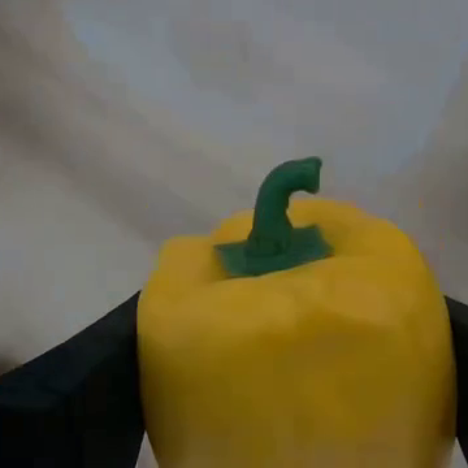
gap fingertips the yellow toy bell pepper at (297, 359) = 2.8 centimetres
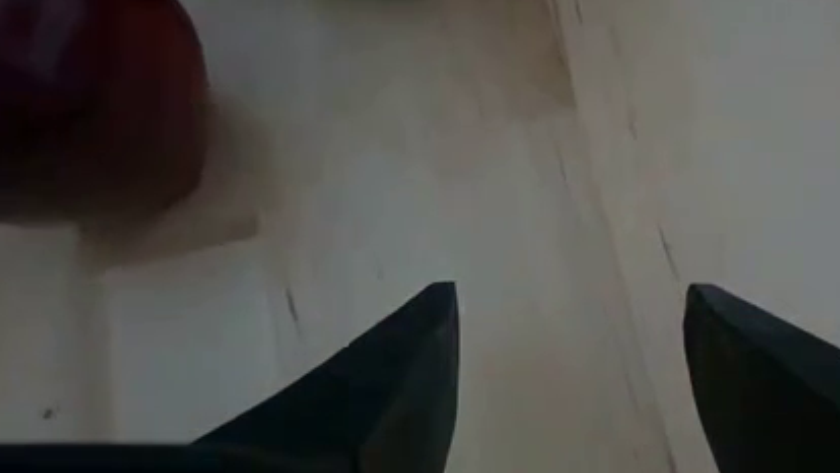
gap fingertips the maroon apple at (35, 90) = 10.3 centimetres
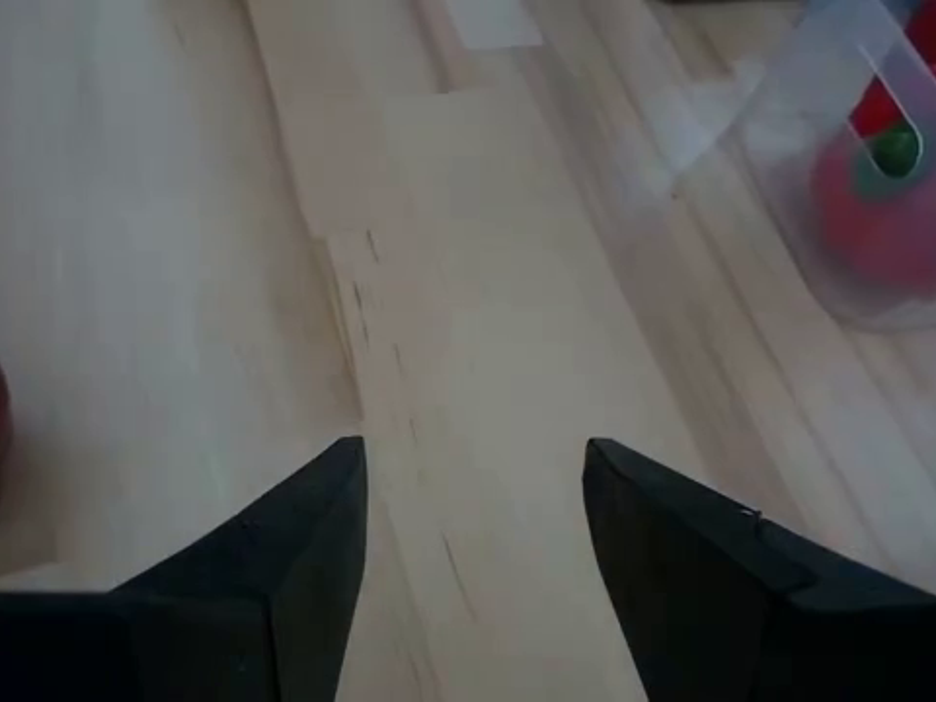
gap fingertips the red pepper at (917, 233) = 21.1 centimetres
